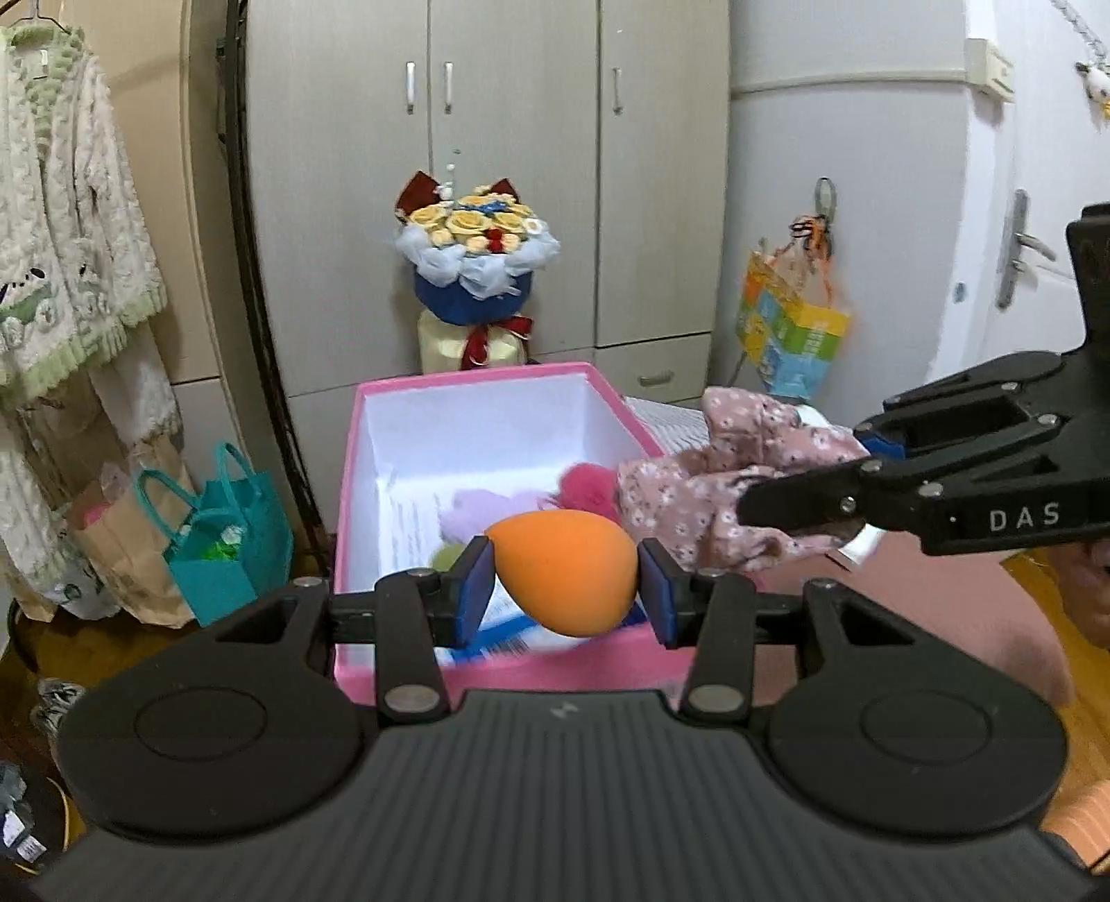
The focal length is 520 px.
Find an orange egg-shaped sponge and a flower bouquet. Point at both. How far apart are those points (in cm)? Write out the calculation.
Orange egg-shaped sponge: pixel (564, 565), depth ≈ 13.4 cm
Flower bouquet: pixel (476, 248), depth ≈ 72.0 cm
Difference across the image ≈ 32.1 cm
Depth difference = 72.0 - 13.4 = 58.6 cm
Total distance = sqrt(difference across the image^2 + depth difference^2) = sqrt(32.1^2 + 58.6^2) = 66.8 cm
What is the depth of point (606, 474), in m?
0.396
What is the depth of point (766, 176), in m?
0.997
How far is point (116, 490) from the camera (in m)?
0.715
